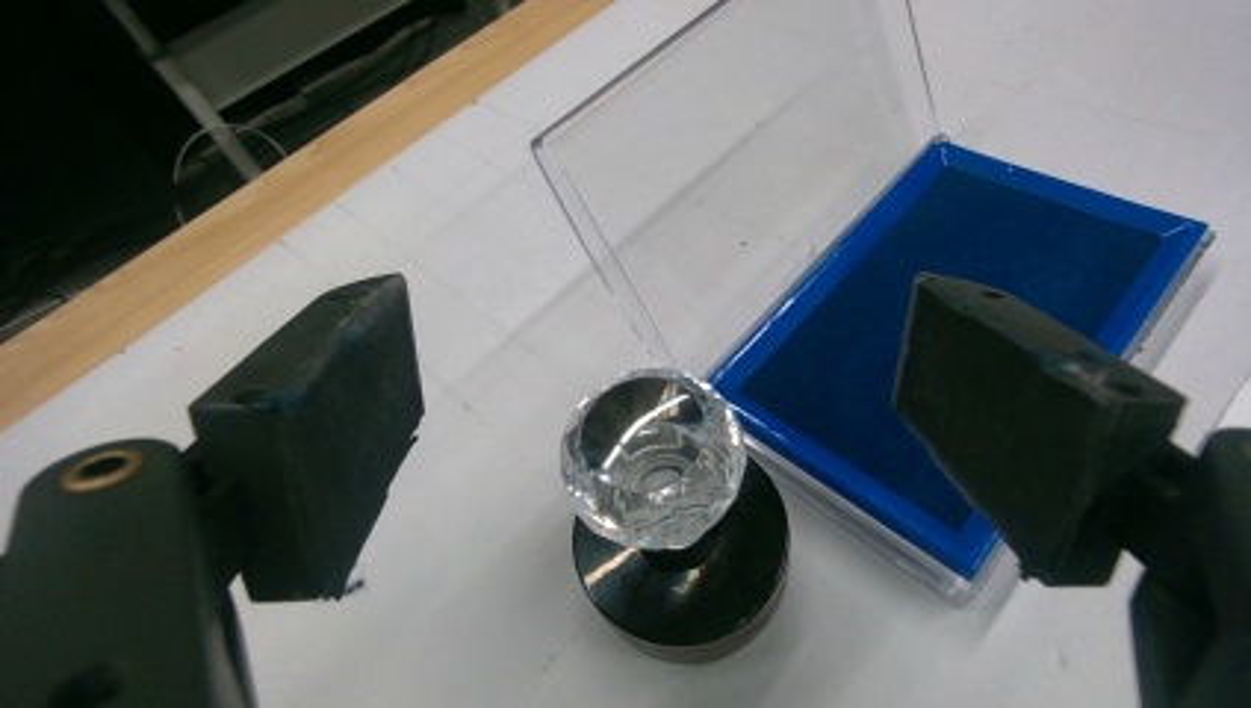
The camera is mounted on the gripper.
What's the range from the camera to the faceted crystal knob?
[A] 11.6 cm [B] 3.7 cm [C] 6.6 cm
A
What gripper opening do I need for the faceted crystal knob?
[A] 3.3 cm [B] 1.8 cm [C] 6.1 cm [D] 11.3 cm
A
